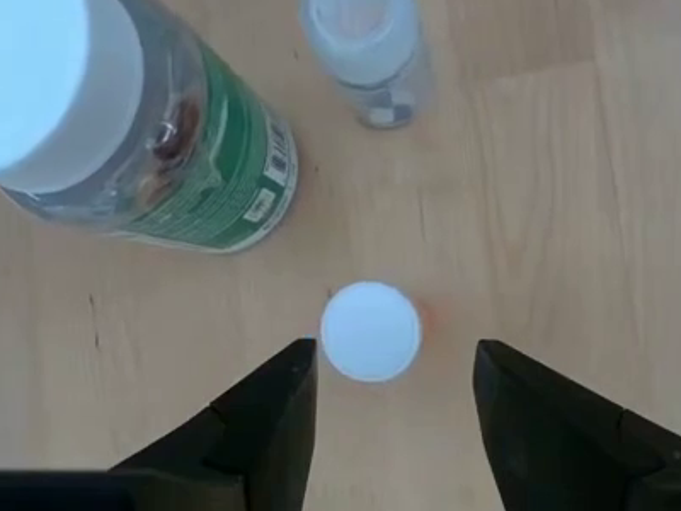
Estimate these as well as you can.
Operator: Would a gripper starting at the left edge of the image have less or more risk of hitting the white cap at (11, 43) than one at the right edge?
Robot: more
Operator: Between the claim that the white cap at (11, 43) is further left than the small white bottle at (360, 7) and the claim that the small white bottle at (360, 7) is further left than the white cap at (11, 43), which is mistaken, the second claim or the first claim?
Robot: the second claim
